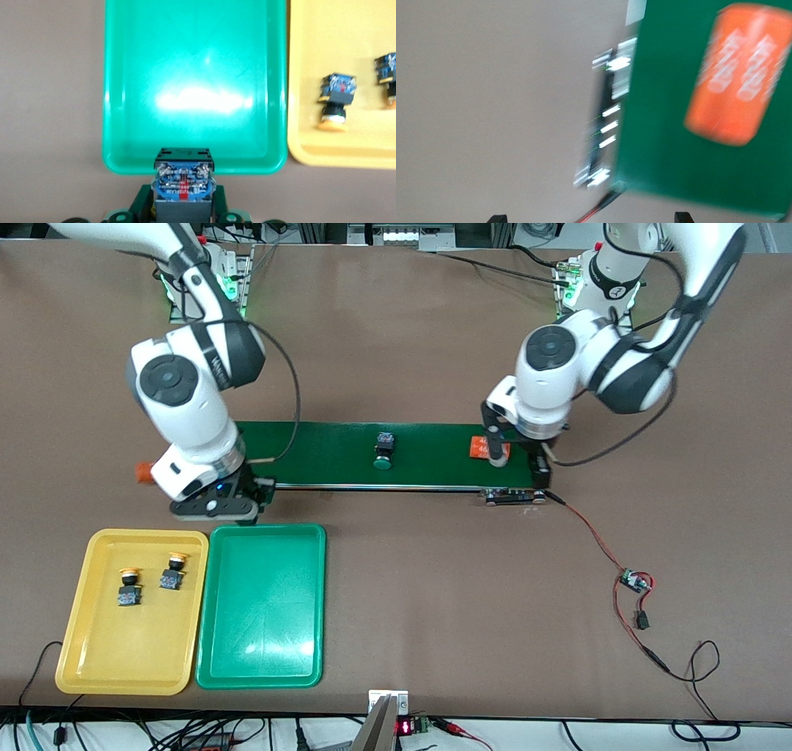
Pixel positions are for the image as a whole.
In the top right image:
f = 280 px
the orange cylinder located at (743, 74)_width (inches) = 2.1
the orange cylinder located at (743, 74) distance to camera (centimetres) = 20.1
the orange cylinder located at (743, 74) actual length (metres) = 0.103
